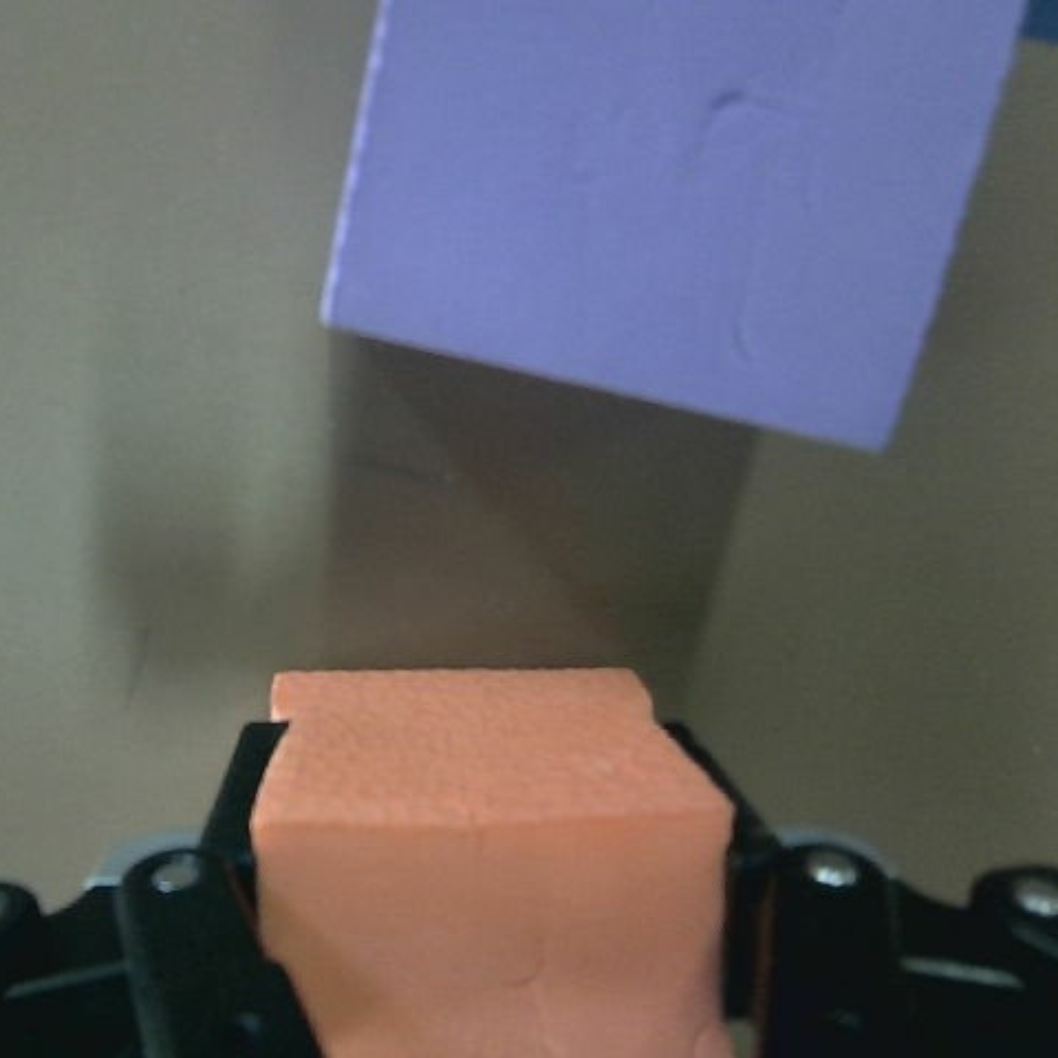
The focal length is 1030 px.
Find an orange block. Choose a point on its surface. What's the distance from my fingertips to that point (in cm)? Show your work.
Where the fingertips would meet: at (469, 776), depth ≈ 15.9 cm
Orange block: at (492, 847), depth ≈ 10.9 cm
Ahead = object depth - fingertip depth = 10.9 - 15.9 = -5.0 cm
Right of the fingertips ≈ -0.1 cm
Down from the fingertips ≈ -0.5 cm
Straight-line distance = sqrt(ahead^2 + right^2 + down^2) = sqrt((-5.0)^2 + (-0.1)^2 + (-0.5)^2) = 5.0 cm
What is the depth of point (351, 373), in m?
0.165
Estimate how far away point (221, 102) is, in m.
0.155
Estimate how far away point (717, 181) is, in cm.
10.1
